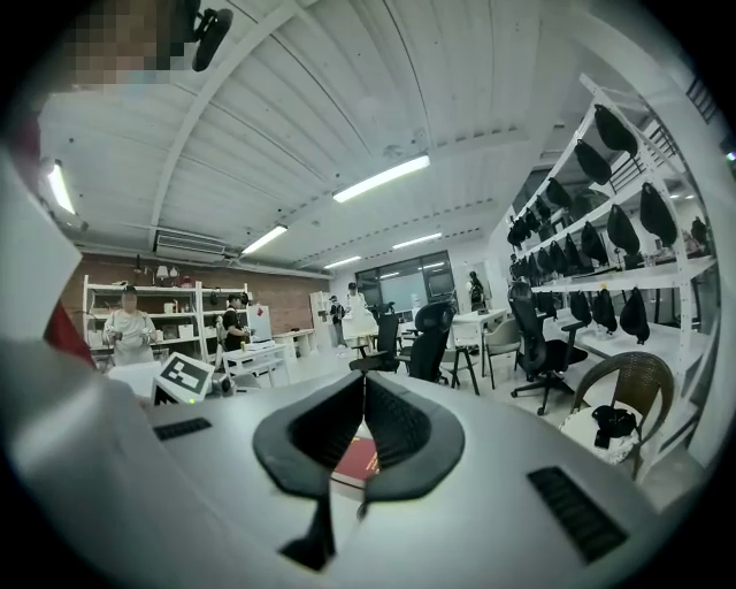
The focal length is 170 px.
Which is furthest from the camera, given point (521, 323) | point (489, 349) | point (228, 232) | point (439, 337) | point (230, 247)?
point (230, 247)

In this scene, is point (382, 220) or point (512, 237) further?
point (382, 220)

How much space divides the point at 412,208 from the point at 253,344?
11.866 feet

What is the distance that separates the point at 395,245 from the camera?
4.20 m

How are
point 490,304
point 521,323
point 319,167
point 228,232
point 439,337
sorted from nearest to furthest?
point 439,337
point 521,323
point 319,167
point 228,232
point 490,304

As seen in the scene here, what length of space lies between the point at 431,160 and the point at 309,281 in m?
4.62

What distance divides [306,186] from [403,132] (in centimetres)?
143.4

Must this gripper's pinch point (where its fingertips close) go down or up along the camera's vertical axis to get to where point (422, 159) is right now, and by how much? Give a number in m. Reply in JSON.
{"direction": "up", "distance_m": 1.381}

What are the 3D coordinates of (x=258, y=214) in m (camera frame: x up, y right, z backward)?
(1.241, -1.830, -2.486)

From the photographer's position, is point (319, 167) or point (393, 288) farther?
point (393, 288)

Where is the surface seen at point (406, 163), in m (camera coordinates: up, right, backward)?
(1.292, 0.398, -1.547)

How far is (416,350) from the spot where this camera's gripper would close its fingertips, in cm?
80.5

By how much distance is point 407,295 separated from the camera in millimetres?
4340

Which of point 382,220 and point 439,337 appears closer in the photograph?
point 439,337

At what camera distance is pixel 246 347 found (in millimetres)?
2031

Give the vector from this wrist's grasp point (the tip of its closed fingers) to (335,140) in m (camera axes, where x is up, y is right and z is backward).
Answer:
(1.636, -0.343, -1.402)

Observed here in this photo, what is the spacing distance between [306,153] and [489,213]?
3.83 metres

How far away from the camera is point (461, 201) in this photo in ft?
10.00

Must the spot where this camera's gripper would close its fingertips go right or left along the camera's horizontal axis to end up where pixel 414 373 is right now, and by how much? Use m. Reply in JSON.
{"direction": "right", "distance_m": 0.255}

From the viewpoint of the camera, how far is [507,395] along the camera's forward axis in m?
1.34

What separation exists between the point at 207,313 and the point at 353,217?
3350mm

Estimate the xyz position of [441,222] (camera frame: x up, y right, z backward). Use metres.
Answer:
(1.458, 1.601, -3.512)

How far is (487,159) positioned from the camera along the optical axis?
1.84m

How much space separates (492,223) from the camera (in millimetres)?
3759

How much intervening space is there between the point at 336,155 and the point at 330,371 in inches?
141.09

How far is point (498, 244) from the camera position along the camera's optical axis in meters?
3.95

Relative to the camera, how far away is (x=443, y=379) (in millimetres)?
2019
